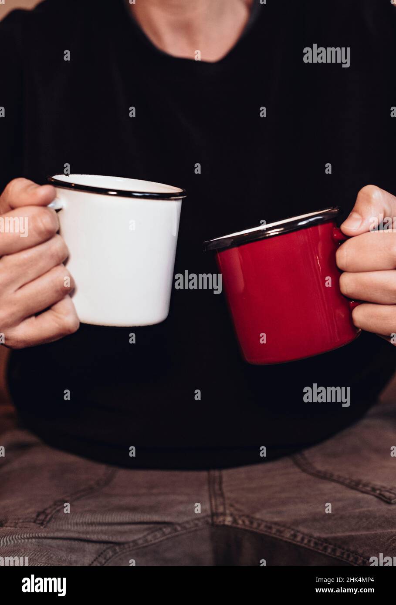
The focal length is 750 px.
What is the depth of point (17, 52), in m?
0.578
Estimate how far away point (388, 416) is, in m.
0.648
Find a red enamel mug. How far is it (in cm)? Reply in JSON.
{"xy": [286, 287], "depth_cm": 44.9}
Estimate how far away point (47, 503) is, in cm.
51.8
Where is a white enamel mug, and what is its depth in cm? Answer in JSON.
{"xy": [119, 246], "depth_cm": 43.7}
